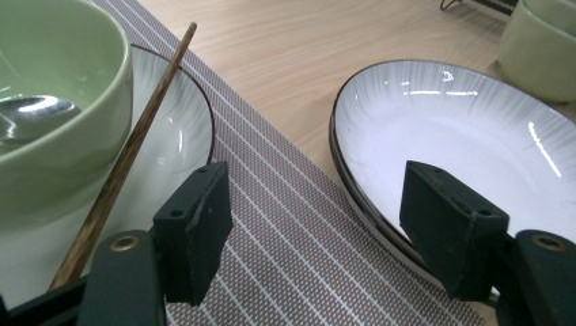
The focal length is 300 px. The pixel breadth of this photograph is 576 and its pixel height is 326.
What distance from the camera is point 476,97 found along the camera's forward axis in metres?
0.227

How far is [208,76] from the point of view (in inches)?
9.40

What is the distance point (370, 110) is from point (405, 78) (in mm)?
44

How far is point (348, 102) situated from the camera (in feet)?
0.621

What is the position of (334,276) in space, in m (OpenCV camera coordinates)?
(0.024, 0.058, 0.151)

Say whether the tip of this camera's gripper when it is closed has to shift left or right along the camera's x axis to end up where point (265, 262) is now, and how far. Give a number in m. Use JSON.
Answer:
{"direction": "left", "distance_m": 0.021}

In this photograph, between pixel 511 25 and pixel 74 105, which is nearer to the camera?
pixel 74 105

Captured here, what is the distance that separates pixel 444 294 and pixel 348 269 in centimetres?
5.2

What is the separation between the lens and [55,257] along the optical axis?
13.5 cm

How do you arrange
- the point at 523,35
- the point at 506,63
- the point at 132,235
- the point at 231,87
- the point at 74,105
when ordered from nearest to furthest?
the point at 132,235
the point at 74,105
the point at 231,87
the point at 523,35
the point at 506,63

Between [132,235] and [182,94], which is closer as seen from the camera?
[132,235]

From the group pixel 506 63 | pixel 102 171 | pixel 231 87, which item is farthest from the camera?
pixel 506 63

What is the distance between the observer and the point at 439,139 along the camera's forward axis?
217 millimetres

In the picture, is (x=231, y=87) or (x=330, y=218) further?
(x=231, y=87)

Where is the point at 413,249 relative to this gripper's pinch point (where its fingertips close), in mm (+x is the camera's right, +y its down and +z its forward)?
(41, 28, 5)

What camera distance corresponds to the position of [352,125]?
0.192 metres

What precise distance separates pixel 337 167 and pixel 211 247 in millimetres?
91

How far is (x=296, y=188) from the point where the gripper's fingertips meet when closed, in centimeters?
6.9

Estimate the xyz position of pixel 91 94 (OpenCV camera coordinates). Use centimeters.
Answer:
(-11.3, -3.9, 16.8)

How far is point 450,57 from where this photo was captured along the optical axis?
32.3cm

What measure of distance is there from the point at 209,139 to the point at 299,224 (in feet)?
0.224

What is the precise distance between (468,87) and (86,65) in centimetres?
25.9

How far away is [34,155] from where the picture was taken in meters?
0.089

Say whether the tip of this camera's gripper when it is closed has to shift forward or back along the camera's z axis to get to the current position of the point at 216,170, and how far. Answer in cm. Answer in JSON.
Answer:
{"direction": "back", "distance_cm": 2.9}

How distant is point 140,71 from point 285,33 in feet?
0.527

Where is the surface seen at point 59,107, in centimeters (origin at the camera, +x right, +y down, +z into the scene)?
(-12.2, -2.9, 15.6)

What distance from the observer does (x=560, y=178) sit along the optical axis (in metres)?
0.195
